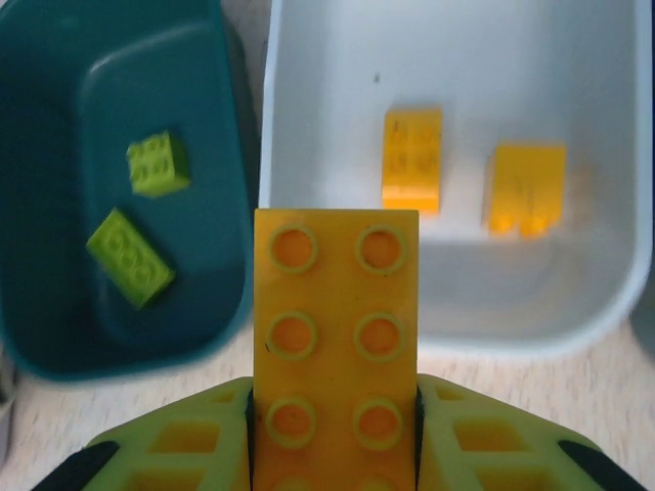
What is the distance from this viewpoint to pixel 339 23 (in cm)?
25.1

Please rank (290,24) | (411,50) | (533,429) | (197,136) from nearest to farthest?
(533,429) < (290,24) < (411,50) < (197,136)

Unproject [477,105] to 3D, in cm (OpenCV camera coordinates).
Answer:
(8.7, -8.4, 23.3)

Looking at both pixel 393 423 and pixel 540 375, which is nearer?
pixel 393 423

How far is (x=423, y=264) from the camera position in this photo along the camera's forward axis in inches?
9.14

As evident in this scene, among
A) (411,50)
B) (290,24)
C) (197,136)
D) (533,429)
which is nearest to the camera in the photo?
(533,429)

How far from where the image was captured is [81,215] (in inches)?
11.24

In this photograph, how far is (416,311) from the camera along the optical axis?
0.242 feet

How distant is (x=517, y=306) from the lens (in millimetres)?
219

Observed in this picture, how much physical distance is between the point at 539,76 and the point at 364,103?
0.330 feet

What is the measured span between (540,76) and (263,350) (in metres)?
0.233

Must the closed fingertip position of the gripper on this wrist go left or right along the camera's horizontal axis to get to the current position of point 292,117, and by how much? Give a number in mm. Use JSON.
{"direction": "left", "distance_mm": 22}

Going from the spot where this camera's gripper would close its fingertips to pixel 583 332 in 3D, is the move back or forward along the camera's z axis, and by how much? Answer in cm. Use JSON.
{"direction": "forward", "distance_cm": 6.3}

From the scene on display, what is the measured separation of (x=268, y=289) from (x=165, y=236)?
8.88 inches

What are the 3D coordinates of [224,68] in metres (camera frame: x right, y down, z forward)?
(-0.053, -0.093, 0.203)

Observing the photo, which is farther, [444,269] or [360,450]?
[444,269]

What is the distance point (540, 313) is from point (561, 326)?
0.051 metres

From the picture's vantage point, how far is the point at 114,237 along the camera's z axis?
0.271 metres

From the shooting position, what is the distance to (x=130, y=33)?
285 mm

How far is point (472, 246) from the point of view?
0.744ft

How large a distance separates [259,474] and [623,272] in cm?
16.4

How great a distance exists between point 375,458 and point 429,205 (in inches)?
6.56

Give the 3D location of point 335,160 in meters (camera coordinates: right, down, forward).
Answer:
(0.004, -0.056, 0.249)

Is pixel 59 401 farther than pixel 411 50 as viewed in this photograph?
Yes

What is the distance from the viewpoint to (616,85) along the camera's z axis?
0.174 meters

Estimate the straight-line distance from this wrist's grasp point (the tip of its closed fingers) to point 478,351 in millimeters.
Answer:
93

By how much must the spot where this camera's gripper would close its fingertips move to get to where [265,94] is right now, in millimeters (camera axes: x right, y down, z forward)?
(-33, -111, 104)
